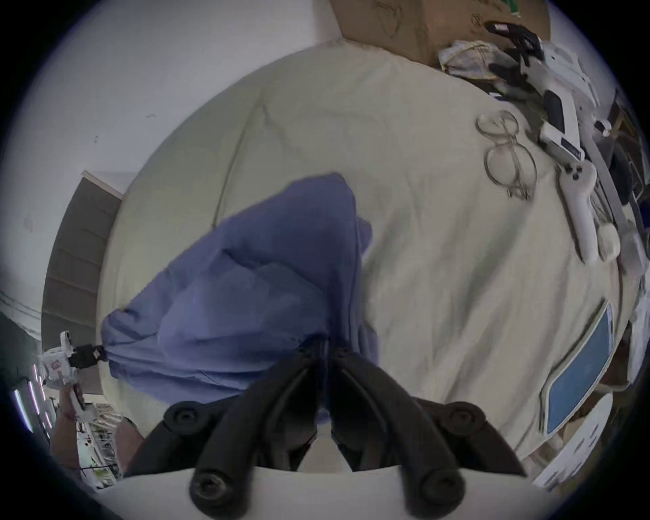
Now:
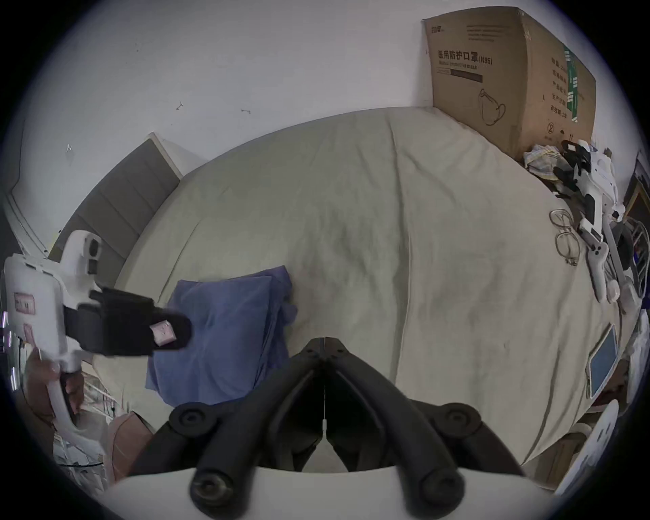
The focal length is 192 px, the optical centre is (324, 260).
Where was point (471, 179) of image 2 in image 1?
[334, 105]
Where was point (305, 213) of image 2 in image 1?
[166, 218]
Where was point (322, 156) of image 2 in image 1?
[195, 142]
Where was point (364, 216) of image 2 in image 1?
[195, 208]
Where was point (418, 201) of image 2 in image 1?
[245, 166]
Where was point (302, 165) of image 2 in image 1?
[180, 160]
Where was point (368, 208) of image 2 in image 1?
[201, 196]
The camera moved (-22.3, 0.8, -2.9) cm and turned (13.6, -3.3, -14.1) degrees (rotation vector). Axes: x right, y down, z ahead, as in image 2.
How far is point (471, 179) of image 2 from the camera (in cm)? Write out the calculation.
In image 1: (334, 105)
Lens distortion: too large to triangulate
Estimated depth ≈ 29.3 cm
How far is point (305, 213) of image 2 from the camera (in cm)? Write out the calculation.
In image 1: (166, 218)
Lens distortion: too large to triangulate
Estimated depth ≈ 33.6 cm
